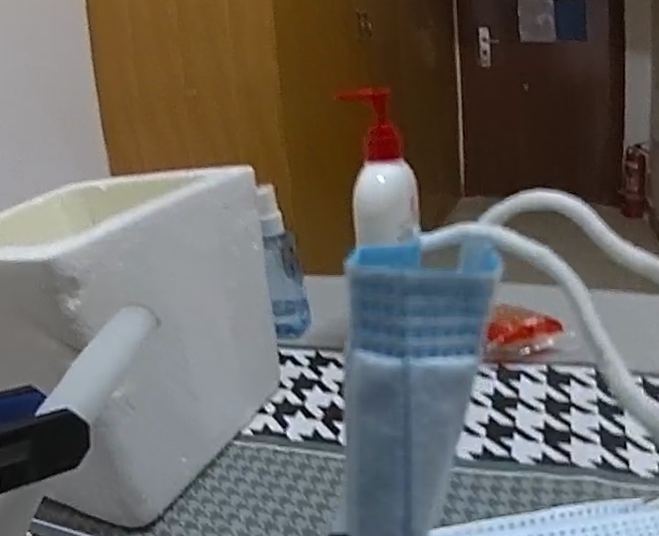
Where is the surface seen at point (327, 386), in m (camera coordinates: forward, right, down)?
(0.436, -0.002, 0.085)

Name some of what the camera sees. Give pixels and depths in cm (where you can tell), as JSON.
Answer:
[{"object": "folded blue face mask", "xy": [405, 415], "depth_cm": 7.0}, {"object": "small blue-labelled bottle", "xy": [283, 276]}]

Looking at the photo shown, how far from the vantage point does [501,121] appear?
12.301 feet

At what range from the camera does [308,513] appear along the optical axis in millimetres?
309

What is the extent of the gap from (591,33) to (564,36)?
0.17 metres

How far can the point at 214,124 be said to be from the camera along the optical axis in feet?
5.25

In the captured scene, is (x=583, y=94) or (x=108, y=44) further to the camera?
(x=583, y=94)

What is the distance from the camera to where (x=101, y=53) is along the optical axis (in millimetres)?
1640

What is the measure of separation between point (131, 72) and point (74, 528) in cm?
155.5

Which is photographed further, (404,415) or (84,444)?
(84,444)

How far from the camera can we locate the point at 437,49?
3260mm

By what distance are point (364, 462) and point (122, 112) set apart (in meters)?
1.79

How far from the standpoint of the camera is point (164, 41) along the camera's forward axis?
156.3 cm

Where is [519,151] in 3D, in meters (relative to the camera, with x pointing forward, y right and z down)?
(3.769, 1.194, -0.781)

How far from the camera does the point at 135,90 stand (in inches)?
64.72

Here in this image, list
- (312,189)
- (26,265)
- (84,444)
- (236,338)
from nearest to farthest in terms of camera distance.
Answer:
(84,444) < (26,265) < (236,338) < (312,189)

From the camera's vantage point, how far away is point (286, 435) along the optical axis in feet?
1.25

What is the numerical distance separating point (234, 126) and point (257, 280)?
1.26m
